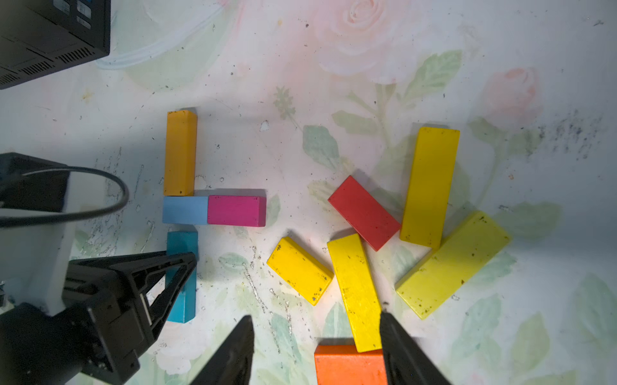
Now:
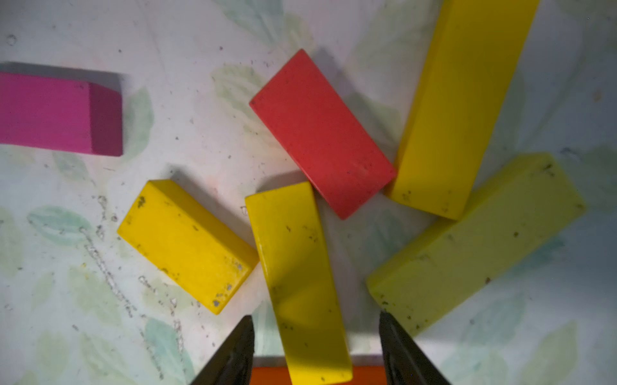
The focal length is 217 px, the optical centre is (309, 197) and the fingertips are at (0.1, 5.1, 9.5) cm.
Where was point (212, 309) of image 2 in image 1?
[312, 302]
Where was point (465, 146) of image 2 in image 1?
[434, 211]
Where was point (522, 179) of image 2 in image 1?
[470, 225]
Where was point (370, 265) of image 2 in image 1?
[395, 276]
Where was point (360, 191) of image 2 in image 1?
[383, 236]
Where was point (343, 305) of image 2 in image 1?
[381, 298]
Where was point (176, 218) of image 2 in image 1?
[294, 254]
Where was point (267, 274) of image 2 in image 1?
[339, 281]
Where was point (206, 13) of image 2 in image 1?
[304, 160]
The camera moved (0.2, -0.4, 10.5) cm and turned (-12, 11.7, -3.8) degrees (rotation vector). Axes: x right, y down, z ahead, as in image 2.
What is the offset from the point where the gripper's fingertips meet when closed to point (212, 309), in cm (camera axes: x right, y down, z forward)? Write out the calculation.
Match in image 1: (312, 302)
Lens distortion: small, but non-square pixels can throw off triangulation
Depth by eye ≈ 10.1 cm
Right of the camera ≈ -4.5 cm
Down from the camera ≈ 4.9 cm
From the fingertips = (right, down, depth) - fingertips = (-4.5, 4.9, 10.1) - (0.1, 5.1, 9.5) = (-4.6, -0.2, 0.6) cm
Between the fingers? maybe
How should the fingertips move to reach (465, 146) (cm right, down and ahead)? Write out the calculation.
Match in image 1: (434, 211)
Lens distortion: small
Without the rotation = (434, 211) rotated by (12, -11.7, 3.8) degrees = (381, 172)
Parallax in x = 381 - 465 = -84 px
Pixels from centre = 381 - 309 = 72 px
Depth = (focal length · move right - pixels from centre · move ahead) / parallax = (217 · 0.2 - 72 · 10.5) / (-84) = (43.4 - 756) / (-84) = -712.6 / (-84) = 8.5 cm
Right of the camera = (x - centre x) · depth / focal length = (465 - 309) · 8.5 / 217 = 6.1 cm
Down from the camera = (y - centre y) · depth / focal length = (146 - 197) · 8.5 / 217 = -2.0 cm
From the fingertips = (right, down, depth) - fingertips = (6.1, -2.0, 8.5) - (0.1, 5.1, 9.5) = (6.0, -7.1, -1.0) cm
Between the fingers? no
